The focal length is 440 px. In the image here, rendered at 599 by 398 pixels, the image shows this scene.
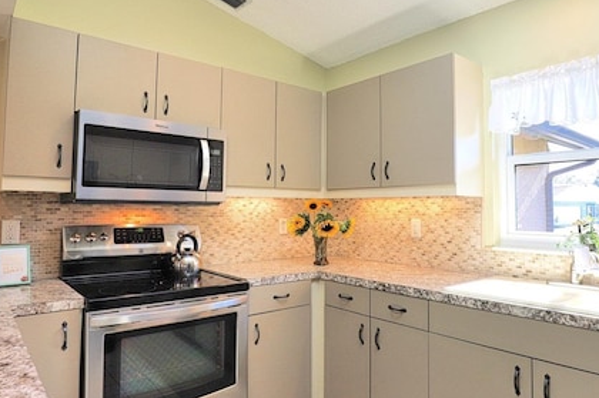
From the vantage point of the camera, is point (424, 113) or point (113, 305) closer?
point (113, 305)

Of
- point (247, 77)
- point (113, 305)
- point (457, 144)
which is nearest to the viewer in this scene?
point (113, 305)

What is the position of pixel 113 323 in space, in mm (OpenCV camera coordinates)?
(-779, 518, 1887)

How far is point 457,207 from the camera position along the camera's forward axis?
2631mm

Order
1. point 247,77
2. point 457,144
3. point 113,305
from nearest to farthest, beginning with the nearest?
point 113,305
point 457,144
point 247,77

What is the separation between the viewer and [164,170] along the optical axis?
91.1 inches

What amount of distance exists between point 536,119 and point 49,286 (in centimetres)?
256

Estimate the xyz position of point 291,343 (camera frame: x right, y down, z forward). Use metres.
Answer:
(-0.04, 0.81, 2.52)

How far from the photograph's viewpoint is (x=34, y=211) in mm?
2281

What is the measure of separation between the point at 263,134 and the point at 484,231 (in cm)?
146

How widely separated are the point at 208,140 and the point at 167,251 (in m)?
0.70

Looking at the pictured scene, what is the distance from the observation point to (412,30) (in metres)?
2.75

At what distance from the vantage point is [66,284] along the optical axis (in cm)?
216

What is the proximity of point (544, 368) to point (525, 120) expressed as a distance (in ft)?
4.18

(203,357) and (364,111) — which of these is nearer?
(203,357)

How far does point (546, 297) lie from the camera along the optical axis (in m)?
2.00

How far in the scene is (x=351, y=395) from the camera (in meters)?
2.46

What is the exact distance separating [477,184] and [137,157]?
1.84 m

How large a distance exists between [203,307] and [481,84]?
1950 mm

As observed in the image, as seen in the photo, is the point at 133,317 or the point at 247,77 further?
the point at 247,77

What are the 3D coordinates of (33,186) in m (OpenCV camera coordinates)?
(-1.21, -0.06, 2.04)

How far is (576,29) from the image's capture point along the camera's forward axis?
2123mm

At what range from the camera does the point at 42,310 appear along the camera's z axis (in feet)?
5.81
